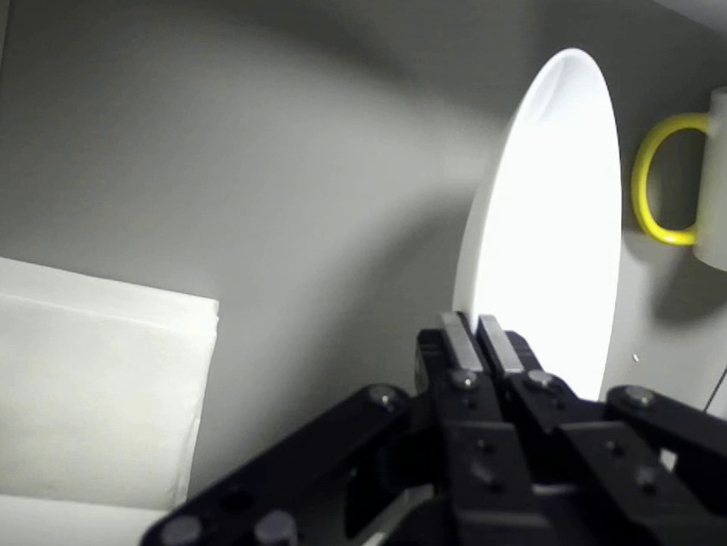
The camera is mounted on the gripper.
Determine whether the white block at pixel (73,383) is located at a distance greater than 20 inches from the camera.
No
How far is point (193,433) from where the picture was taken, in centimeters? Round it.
Roughly 29 centimeters
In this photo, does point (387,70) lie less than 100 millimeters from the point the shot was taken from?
No
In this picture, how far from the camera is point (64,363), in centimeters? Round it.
Roughly 26 centimeters
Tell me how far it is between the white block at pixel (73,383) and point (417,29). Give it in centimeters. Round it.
Roughly 24 centimeters
